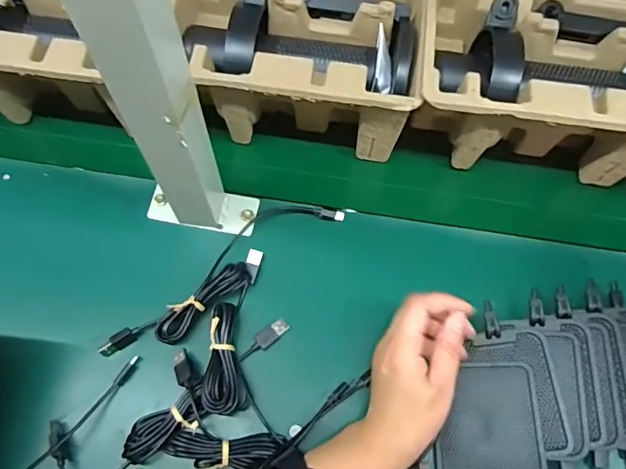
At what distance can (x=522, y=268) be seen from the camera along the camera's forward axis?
1.505 ft

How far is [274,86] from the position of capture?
0.401 meters

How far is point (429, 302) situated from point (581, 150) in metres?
0.258

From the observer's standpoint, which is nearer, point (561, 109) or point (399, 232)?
point (561, 109)

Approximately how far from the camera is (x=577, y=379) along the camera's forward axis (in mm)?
390

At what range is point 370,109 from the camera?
0.423 metres

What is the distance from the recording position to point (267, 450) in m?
0.373

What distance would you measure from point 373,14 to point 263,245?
8.80 inches

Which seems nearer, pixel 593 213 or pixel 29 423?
pixel 29 423

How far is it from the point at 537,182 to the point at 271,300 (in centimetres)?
30.3

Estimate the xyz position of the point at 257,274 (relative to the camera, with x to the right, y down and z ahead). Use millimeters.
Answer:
(-50, 37, 439)

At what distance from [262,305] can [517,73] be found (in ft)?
0.959

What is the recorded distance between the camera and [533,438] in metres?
0.374

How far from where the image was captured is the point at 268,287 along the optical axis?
17.53 inches

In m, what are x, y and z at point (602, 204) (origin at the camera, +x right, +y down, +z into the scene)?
(0.292, -0.029, 0.507)

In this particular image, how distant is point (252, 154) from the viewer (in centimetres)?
52.1

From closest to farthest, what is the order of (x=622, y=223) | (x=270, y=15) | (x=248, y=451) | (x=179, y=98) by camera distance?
(x=179, y=98) < (x=248, y=451) < (x=270, y=15) < (x=622, y=223)

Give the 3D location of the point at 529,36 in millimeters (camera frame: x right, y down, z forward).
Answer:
(188, -172, 445)

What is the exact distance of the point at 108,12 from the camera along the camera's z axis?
0.774ft

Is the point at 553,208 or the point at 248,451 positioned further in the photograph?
the point at 553,208

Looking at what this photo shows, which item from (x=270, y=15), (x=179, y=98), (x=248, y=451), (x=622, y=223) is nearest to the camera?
(x=179, y=98)

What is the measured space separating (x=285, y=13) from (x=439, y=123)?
0.591 ft

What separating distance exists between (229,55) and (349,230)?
18.6 centimetres
